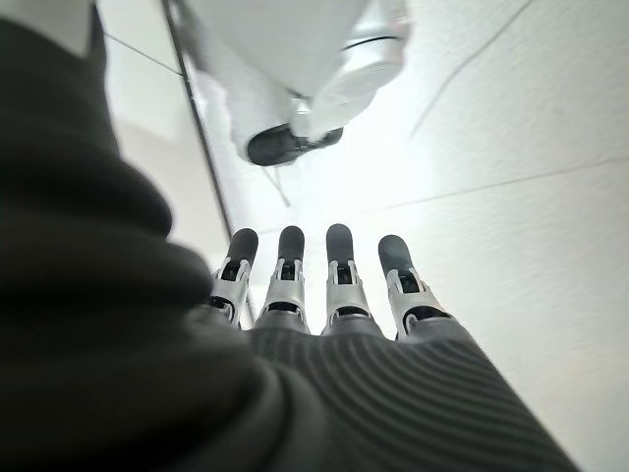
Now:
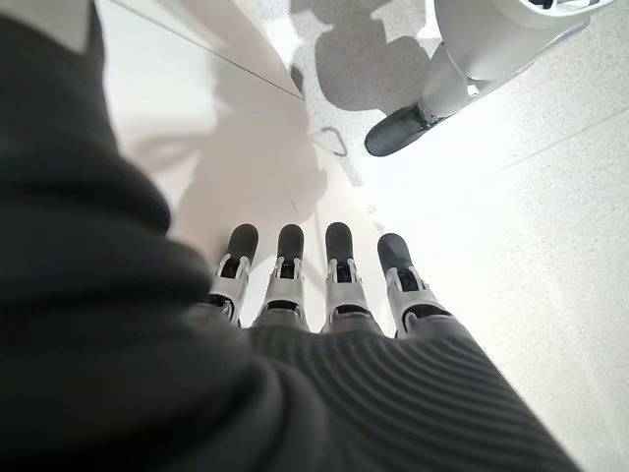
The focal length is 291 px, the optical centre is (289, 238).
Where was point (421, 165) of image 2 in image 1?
[293, 186]
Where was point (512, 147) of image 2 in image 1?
[372, 195]
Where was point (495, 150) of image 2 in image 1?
[358, 193]
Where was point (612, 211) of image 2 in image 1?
[439, 277]
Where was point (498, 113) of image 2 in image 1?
[368, 160]
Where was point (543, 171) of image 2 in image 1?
[392, 225]
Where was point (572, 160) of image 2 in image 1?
[417, 223]
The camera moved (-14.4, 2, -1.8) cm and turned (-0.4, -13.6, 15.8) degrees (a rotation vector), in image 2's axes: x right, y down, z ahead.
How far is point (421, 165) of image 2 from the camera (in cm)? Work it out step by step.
Same point in image 1: (293, 186)
Lens distortion: small
Corrected for the turn = (293, 186) rotated by (0.4, 13.6, -15.8) degrees = (348, 174)
Disparity in x = 348 - 421 = -73 px
Pixels from centre = 348 - 289 = 59 px
Depth = (focal length * move right - pixels from centre * move ahead) / disparity = (291 * (-14.4) - 59 * (-1.8)) / (-73) = (-4190.4 - (-106.2)) / (-73) = -4084.2 / (-73) = 55.9 cm
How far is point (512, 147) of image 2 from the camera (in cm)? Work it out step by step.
Same point in image 1: (372, 195)
Lens distortion: small
Corrected for the turn = (372, 195) rotated by (0.4, 13.6, -15.8) degrees = (435, 155)
Disparity in x = 435 - 512 = -77 px
Pixels from centre = 435 - 289 = 146 px
Depth = (focal length * move right - pixels from centre * move ahead) / disparity = (291 * (-14.4) - 146 * (-1.8)) / (-77) = (-4190.4 - (-262.8)) / (-77) = -3927.6 / (-77) = 51.0 cm
